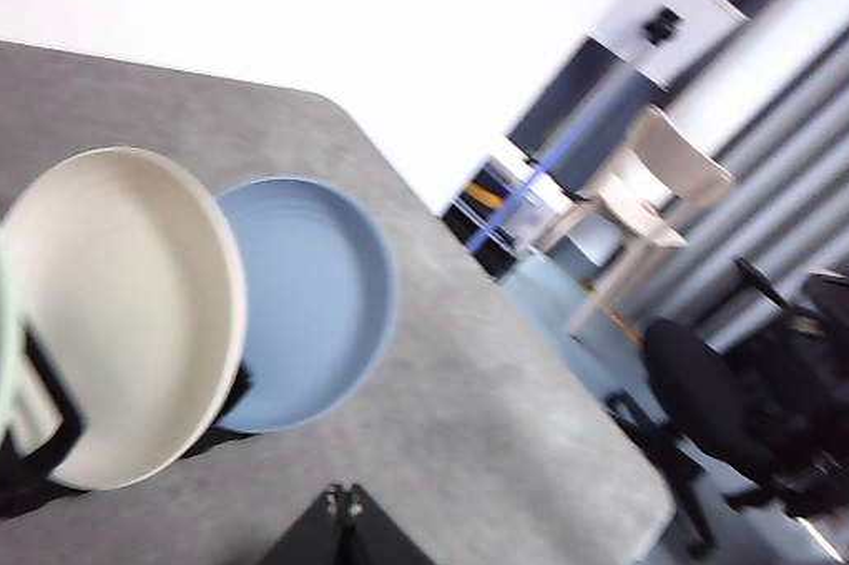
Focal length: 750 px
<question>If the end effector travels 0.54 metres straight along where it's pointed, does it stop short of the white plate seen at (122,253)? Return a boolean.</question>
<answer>False</answer>
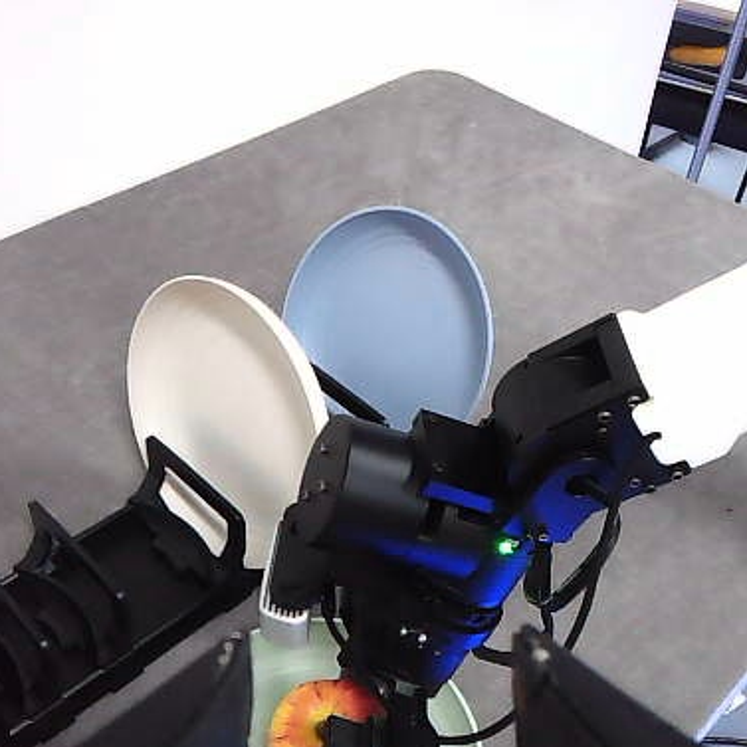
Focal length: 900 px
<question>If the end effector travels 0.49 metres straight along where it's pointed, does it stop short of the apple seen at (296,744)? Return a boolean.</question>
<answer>False</answer>
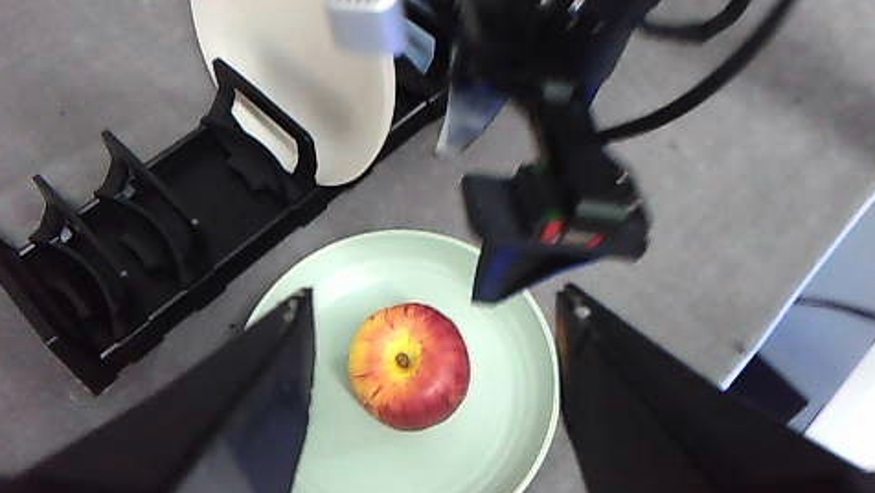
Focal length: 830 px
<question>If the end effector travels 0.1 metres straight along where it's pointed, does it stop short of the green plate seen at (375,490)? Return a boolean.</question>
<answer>True</answer>
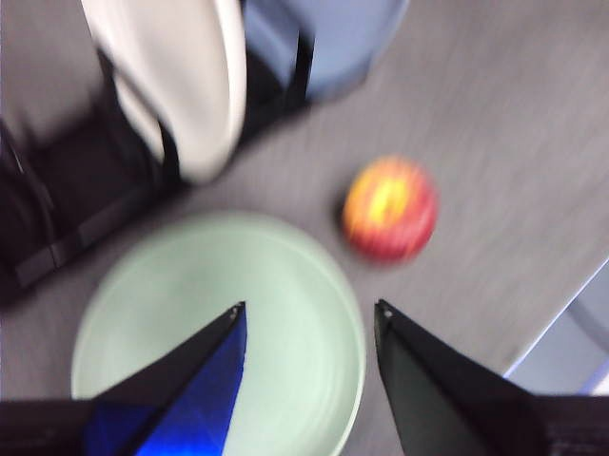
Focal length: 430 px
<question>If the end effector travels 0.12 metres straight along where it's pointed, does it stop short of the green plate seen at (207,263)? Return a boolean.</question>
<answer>True</answer>
